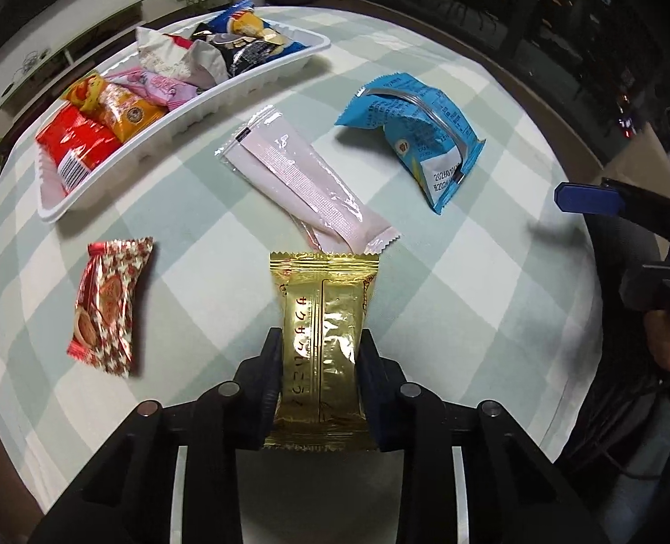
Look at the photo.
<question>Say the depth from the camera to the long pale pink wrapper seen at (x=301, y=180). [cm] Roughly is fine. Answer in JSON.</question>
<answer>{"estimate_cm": 16}</answer>
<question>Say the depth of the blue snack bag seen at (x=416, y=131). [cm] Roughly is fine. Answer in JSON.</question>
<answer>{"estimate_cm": 14}</answer>
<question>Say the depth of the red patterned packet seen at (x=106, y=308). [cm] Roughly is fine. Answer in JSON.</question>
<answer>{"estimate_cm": 11}</answer>
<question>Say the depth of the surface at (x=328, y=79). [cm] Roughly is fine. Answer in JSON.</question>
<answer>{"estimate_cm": 20}</answer>
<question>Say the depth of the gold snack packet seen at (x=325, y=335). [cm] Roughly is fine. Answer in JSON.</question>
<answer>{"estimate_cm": 10}</answer>
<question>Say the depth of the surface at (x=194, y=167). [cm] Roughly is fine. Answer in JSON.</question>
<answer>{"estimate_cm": 15}</answer>
